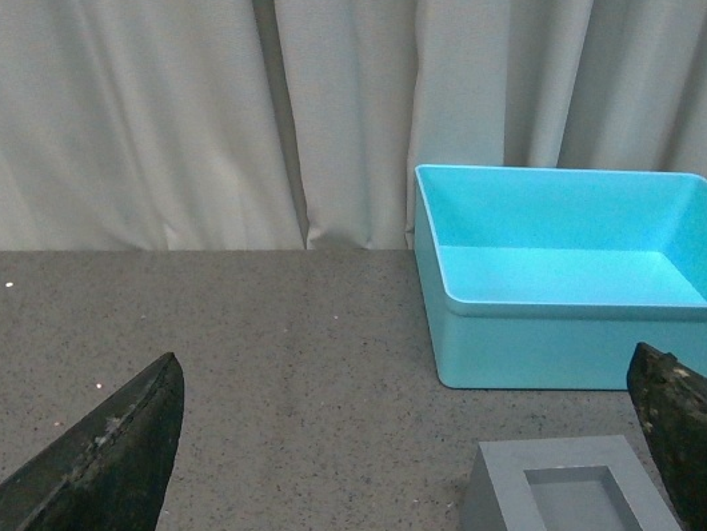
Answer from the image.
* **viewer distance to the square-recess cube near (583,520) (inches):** 11.3
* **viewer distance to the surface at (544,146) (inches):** 22.4
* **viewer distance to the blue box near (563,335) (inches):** 15.9
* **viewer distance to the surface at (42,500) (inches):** 2.5
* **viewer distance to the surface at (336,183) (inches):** 22.1
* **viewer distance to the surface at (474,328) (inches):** 15.7
